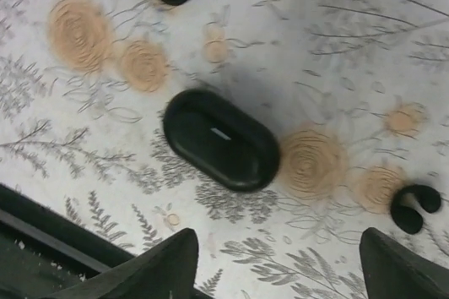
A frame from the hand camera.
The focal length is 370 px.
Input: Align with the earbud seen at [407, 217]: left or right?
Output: right
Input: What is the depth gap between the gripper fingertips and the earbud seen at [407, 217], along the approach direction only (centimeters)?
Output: 3.1
